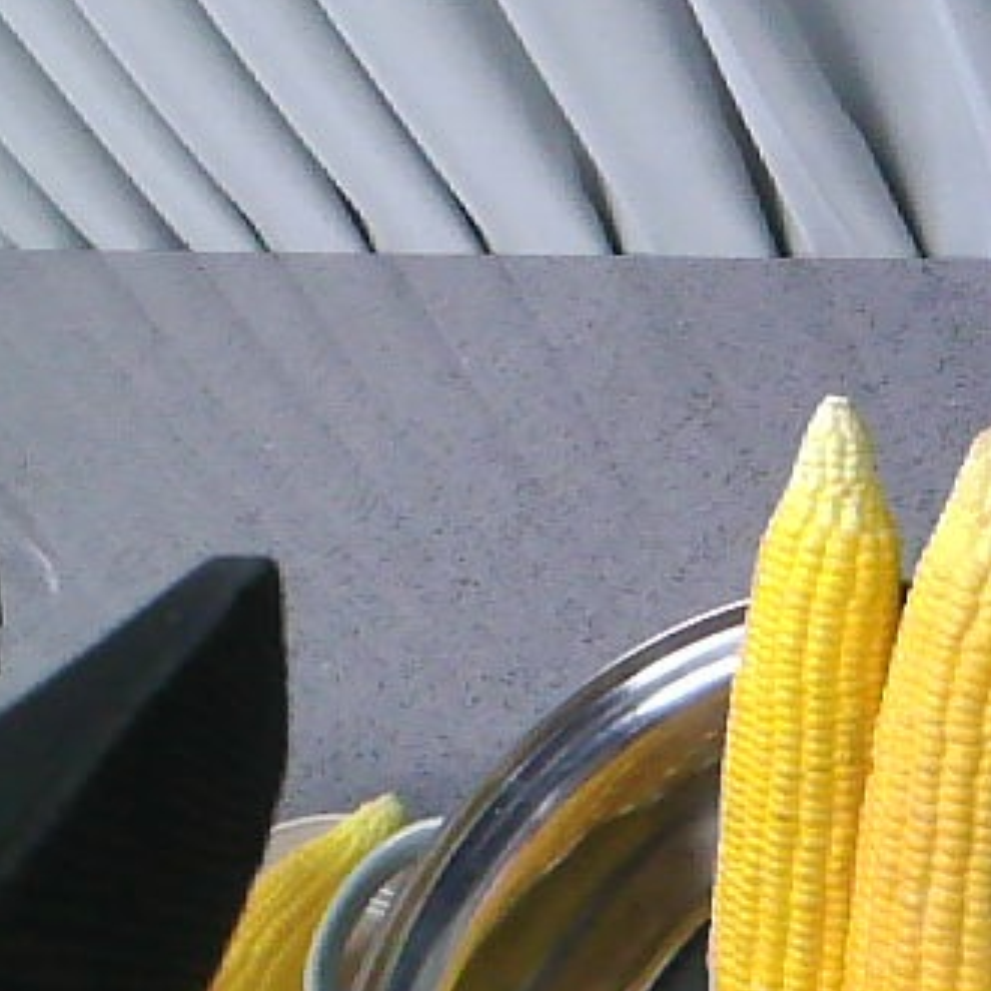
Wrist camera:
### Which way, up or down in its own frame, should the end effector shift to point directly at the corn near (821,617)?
down

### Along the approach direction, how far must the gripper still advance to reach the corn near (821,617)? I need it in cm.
23.0 cm

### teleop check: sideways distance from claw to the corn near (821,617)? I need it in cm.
right: 3.2 cm

